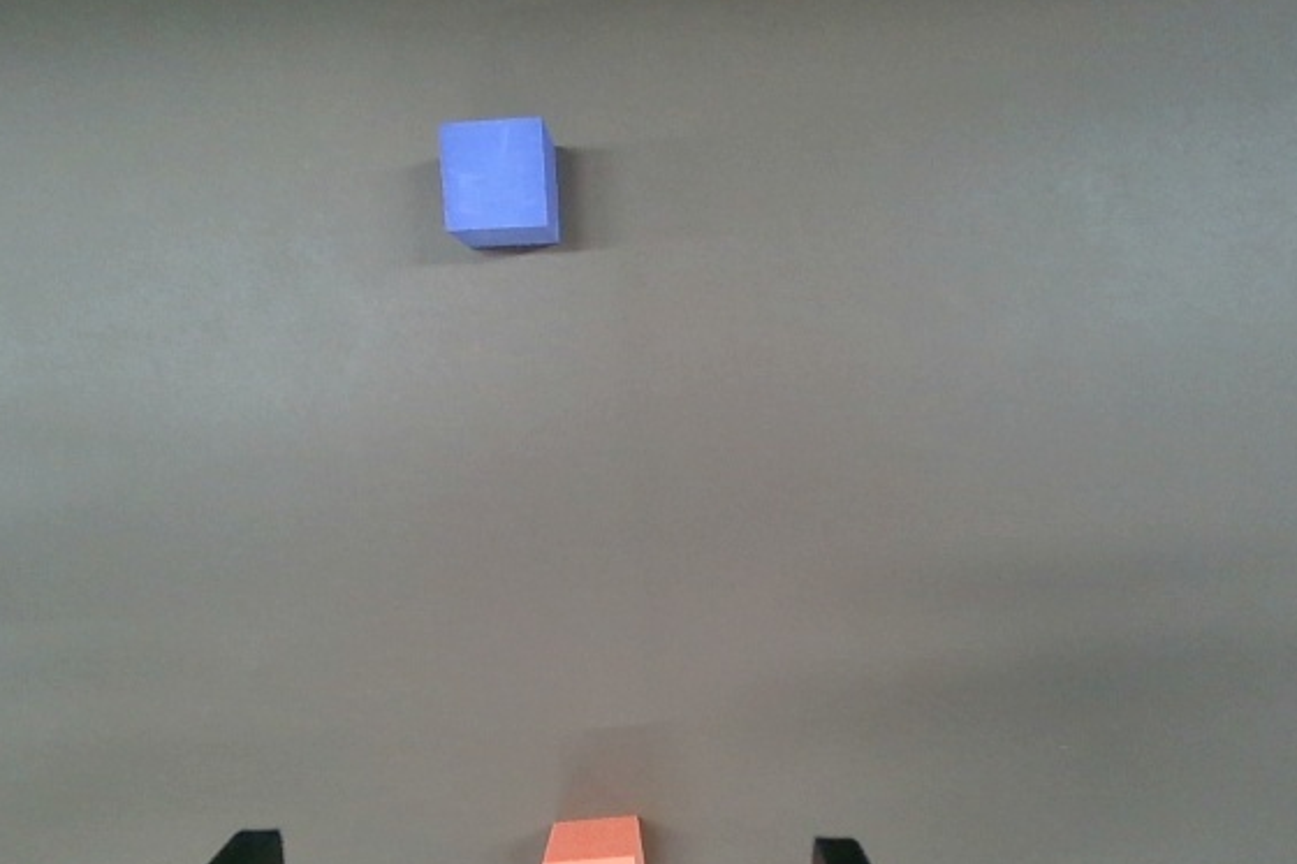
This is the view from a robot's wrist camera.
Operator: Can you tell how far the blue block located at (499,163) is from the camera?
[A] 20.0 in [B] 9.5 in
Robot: [A] 20.0 in
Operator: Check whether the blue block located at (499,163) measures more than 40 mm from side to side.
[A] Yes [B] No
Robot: [A] Yes
